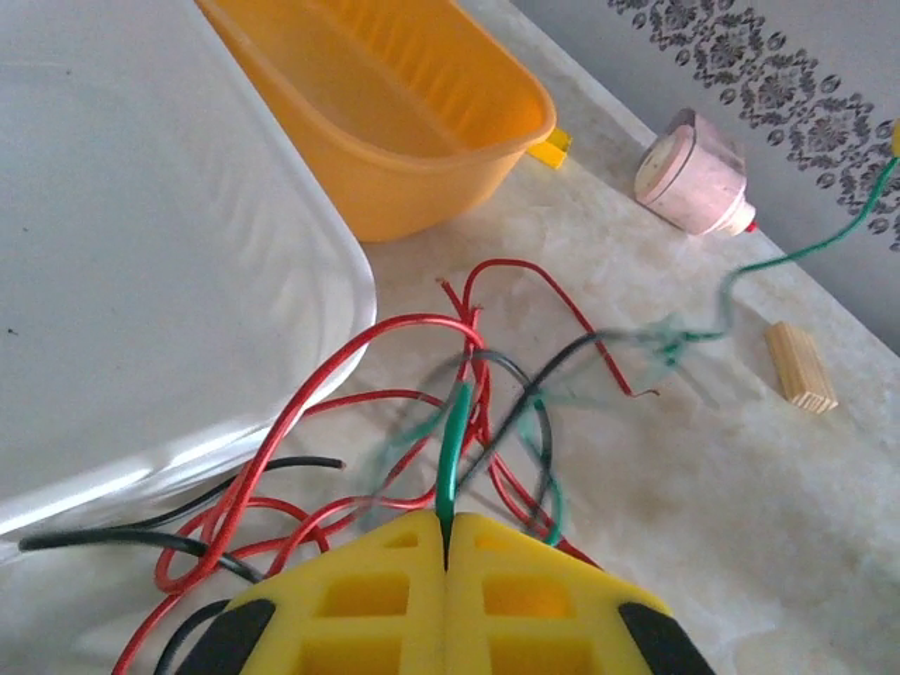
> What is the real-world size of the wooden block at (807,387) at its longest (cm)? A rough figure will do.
6
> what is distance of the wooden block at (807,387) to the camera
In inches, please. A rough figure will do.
14
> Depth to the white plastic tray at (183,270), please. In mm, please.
229
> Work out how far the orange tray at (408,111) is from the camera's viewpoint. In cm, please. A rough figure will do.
36
